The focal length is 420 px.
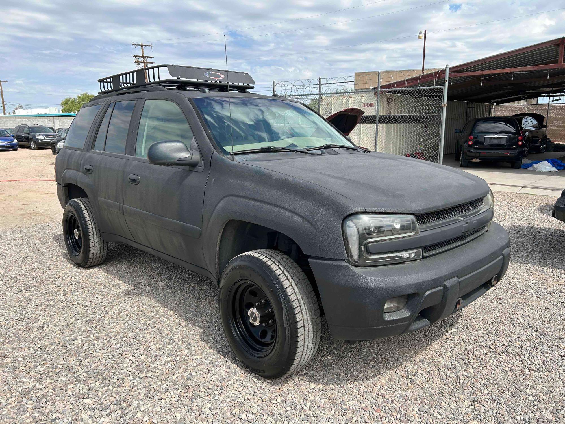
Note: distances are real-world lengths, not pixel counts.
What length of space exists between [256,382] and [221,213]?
1094 millimetres

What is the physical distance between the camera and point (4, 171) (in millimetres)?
15078

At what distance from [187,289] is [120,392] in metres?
1.57

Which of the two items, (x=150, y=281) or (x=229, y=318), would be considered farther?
(x=150, y=281)

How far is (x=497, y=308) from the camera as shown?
11.8 feet

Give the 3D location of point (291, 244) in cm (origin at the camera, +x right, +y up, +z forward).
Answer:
(6, -21, 277)

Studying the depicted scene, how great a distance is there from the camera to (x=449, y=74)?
13.7m

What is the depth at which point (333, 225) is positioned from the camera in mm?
2240

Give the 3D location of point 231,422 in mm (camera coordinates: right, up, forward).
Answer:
(-277, -1136, 2281)

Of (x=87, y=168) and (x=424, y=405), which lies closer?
(x=424, y=405)

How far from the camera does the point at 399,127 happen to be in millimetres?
16734

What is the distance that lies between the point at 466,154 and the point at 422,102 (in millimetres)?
4317

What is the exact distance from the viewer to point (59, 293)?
396cm

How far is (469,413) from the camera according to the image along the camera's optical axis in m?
2.34

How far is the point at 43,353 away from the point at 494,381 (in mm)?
3004

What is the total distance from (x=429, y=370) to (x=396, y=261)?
0.95m

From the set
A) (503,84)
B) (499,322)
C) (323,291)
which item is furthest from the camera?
(503,84)

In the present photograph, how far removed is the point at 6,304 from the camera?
3.74 m

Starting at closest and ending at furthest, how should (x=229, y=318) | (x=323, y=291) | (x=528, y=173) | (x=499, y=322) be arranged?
1. (x=323, y=291)
2. (x=229, y=318)
3. (x=499, y=322)
4. (x=528, y=173)

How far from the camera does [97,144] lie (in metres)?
4.39

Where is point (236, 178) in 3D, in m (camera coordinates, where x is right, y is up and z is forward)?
(-0.31, 0.22, 2.79)

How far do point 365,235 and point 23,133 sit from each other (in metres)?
32.2

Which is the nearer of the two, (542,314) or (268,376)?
(268,376)
